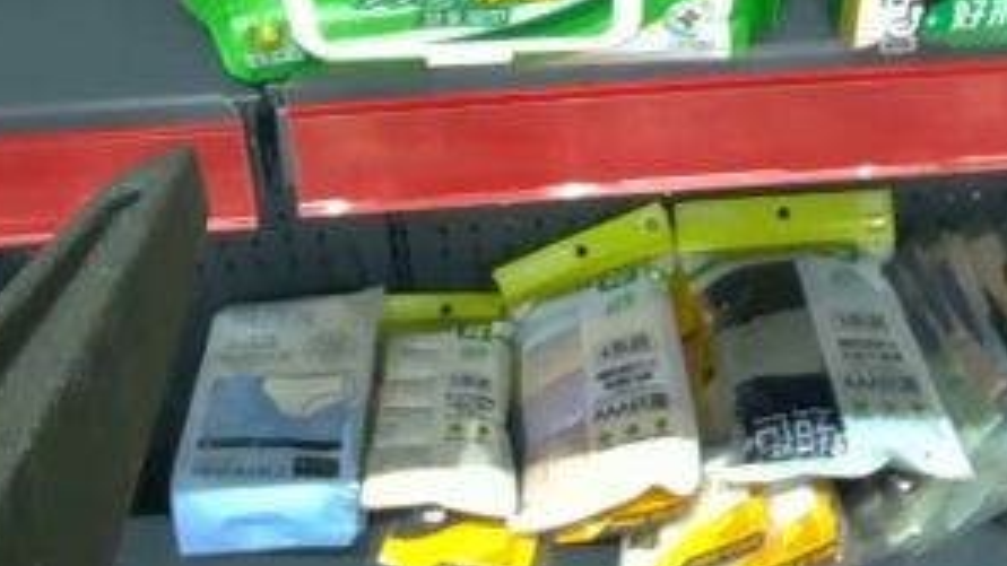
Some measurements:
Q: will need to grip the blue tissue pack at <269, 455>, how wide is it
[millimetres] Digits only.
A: 117
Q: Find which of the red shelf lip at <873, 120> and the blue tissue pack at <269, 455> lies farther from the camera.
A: blue tissue pack
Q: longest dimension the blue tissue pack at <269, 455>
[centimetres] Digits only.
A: 17.4
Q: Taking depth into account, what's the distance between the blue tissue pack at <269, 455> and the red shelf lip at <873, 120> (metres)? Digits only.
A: 0.477
